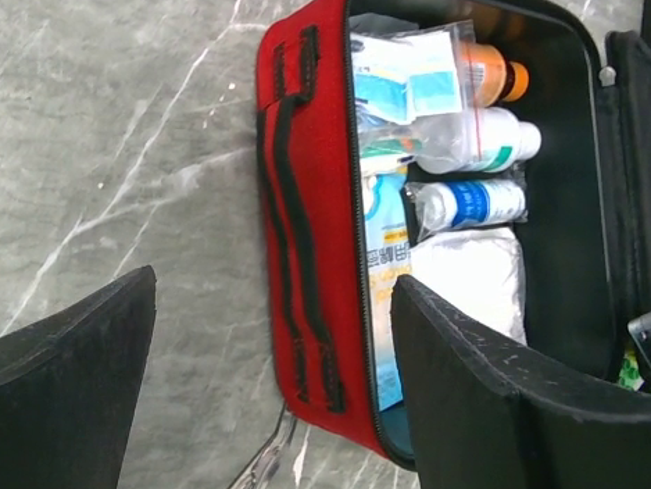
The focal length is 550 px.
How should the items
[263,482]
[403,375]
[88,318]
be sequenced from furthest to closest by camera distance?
[263,482]
[403,375]
[88,318]

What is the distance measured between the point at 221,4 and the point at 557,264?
29.5 centimetres

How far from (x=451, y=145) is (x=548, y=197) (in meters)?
0.106

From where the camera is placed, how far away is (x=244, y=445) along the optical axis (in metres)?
0.312

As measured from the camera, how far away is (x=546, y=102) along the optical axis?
1.316 feet

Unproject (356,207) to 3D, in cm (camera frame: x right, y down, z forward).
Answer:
(1.4, -1.7, 24.7)

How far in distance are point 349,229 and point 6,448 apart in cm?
18.8

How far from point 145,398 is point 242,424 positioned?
0.060 meters

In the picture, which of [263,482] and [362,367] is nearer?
[362,367]

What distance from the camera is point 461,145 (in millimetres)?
348

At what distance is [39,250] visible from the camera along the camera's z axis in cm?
25.0

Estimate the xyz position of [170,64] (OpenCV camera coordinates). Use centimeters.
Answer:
(-8.5, -9.8, 28.7)

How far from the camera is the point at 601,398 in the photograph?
7.1cm

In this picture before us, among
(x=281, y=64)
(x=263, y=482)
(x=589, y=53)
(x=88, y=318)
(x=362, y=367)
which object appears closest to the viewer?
(x=88, y=318)

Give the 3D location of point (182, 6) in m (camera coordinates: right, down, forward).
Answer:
(-0.079, -0.132, 0.291)

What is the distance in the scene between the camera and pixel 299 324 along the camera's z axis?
0.282 meters

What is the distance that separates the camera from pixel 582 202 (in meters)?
0.389

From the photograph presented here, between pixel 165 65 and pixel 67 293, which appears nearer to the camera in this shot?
pixel 67 293

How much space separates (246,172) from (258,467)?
0.558ft

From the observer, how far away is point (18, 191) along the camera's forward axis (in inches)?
9.62

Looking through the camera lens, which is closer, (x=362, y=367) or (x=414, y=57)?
(x=362, y=367)

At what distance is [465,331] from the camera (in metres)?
0.104

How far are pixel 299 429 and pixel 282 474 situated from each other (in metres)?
0.027
